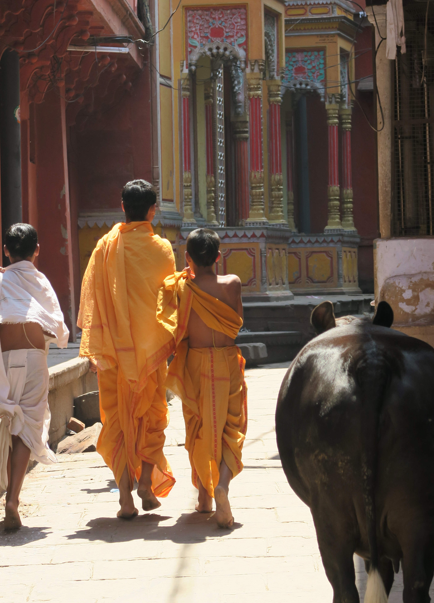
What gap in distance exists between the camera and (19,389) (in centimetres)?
990

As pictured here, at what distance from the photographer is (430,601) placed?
6.01m

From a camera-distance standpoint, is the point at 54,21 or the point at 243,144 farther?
the point at 243,144

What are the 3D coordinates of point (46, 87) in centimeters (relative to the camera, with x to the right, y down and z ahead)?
(-205, -258, 2139)

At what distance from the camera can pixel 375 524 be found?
5.35 meters

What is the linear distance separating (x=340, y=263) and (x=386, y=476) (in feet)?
92.6

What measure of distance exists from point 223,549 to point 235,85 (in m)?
21.6

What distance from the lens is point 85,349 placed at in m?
10.2

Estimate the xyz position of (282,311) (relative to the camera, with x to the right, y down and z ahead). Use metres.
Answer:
(1.05, 0.16, 28.48)

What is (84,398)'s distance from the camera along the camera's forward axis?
1676 centimetres

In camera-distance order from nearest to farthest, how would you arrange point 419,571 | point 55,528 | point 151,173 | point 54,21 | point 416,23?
point 419,571 < point 55,528 < point 416,23 < point 54,21 < point 151,173

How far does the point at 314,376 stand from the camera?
5841 millimetres

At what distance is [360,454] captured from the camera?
5.38 m

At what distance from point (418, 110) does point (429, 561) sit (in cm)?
948

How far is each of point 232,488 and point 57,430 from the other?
3809mm

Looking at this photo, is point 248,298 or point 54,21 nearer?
point 54,21

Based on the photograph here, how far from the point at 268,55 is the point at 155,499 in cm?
2053

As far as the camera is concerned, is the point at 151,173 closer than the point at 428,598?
No

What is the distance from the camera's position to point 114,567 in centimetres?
836

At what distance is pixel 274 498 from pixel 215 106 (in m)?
22.9

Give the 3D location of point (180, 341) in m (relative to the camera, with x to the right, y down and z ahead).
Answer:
(-0.21, 0.22, 9.96)

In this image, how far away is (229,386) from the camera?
32.4ft

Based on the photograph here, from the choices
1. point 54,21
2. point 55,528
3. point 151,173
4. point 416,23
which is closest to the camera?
point 55,528
